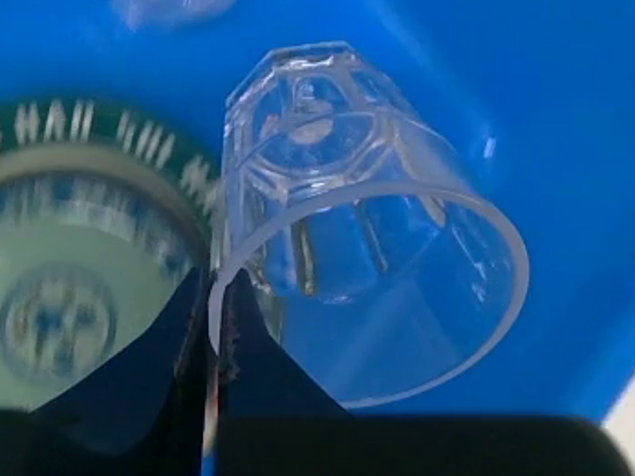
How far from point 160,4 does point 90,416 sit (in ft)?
1.056

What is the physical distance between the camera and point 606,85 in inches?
14.13

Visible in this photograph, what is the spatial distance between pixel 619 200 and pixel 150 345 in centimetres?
31.2

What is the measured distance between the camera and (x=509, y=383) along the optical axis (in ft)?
1.093

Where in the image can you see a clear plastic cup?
[216,284]

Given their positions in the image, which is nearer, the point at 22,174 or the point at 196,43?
the point at 22,174

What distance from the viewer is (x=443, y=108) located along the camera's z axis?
426 millimetres

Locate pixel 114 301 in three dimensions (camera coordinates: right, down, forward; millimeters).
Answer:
(-96, 30, 334)

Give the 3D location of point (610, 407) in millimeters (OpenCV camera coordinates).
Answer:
(119, 69, 311)

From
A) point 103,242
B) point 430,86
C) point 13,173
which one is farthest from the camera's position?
point 430,86

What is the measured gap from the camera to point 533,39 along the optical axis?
0.365 m

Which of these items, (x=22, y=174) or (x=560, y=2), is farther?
(x=560, y=2)

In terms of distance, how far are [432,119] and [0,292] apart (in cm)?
25.6

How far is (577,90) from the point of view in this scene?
1.225 feet

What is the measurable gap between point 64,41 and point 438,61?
0.208m

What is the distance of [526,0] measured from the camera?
348 mm

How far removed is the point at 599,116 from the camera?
1.229 ft

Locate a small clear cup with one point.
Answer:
(366, 249)

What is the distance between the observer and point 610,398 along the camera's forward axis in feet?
1.017
